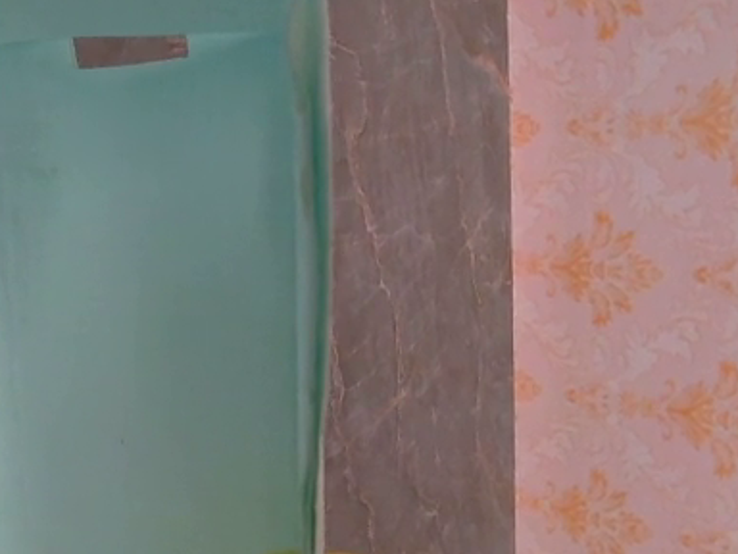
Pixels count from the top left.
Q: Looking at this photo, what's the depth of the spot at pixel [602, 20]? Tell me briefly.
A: Its depth is about 0.363 m.
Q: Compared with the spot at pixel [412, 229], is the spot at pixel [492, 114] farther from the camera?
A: Yes
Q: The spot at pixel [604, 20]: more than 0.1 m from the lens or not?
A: Yes
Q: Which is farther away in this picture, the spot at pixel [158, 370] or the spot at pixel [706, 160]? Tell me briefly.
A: The spot at pixel [706, 160] lies farther out.
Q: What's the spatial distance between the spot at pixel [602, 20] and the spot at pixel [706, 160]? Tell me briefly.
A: Around 0.081 m.
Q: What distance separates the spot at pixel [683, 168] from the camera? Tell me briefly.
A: Around 0.358 m.
